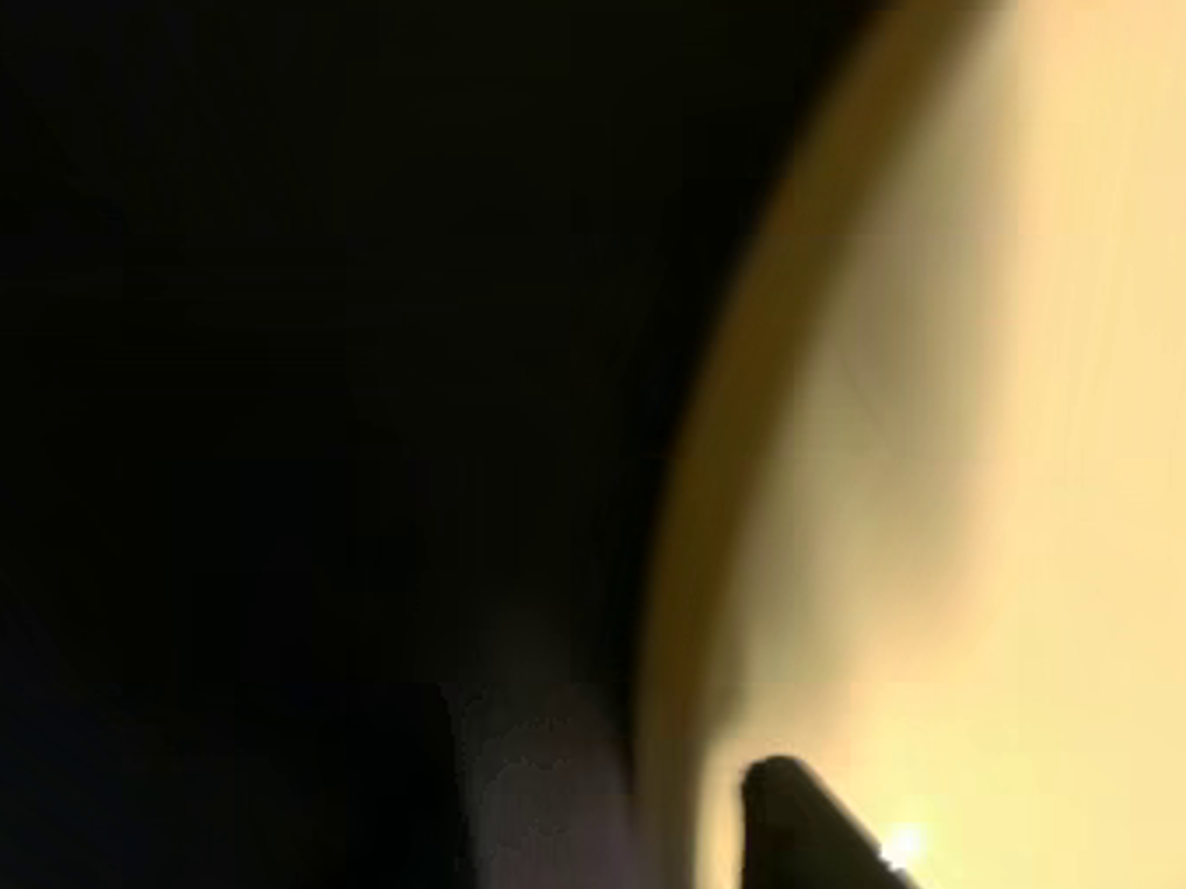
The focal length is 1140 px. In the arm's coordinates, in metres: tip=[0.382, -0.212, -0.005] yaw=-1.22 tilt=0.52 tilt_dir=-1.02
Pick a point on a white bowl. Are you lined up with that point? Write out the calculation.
White bowl: at (1173, 561)
Spot straight below the gripper: (549, 799)
Error right in the picture ≈ 0.081 m
Error up in the picture ≈ 0.004 m
Picture right, in the arm's axes = (cos(yaw), sin(yaw)) = (cos(-1.22), sin(-1.22)) = (0.344, -0.939)
Picture up, in the arm's axes = (-sin(yaw), cos(yaw)) = (0.939, 0.344)
Move = error right × picture right + error up × picture up = 0.081 × (0.344, -0.939) + 0.004 × (0.939, 0.344) = (0.032, -0.075) m
Target = tip + move = (0.382, -0.212) + (0.032, -0.075) = (0.414, -0.287) m
Distance to move = √(0.032² + (-0.075)²) = 0.082 m
Lined up (within 0.02 m)? 0.082 ≥ 0.02, so no
